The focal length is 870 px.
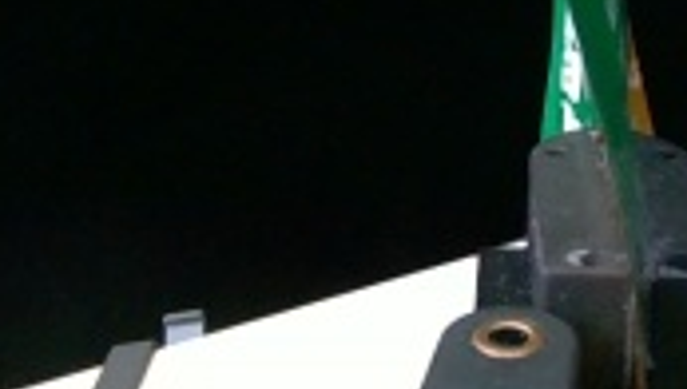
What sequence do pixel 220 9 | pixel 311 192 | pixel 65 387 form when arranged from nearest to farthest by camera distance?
pixel 65 387
pixel 220 9
pixel 311 192

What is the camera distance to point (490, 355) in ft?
0.227

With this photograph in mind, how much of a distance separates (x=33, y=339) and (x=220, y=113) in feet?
1.273

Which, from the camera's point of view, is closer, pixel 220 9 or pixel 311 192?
pixel 220 9

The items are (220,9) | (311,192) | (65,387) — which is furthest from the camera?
(311,192)

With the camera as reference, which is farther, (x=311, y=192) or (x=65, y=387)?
(x=311, y=192)

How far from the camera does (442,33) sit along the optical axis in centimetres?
87.1

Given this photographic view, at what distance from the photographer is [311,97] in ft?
3.007

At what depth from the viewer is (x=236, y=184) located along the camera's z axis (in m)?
0.981

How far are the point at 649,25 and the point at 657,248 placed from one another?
865mm

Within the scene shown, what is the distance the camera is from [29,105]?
3.062 ft

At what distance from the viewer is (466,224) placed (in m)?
1.006

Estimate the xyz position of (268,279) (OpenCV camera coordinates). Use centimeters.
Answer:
(-8.2, 9.9, 105.8)

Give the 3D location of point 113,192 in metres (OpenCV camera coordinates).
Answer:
(-0.239, -0.004, 0.991)

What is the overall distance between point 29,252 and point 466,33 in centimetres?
54.1

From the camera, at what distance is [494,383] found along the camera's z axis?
0.065m

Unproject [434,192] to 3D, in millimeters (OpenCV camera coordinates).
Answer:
(106, -2, 983)

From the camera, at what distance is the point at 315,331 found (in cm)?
39.0

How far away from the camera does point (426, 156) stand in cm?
95.5

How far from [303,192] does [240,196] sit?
0.068 metres

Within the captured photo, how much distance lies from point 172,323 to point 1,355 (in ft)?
0.665
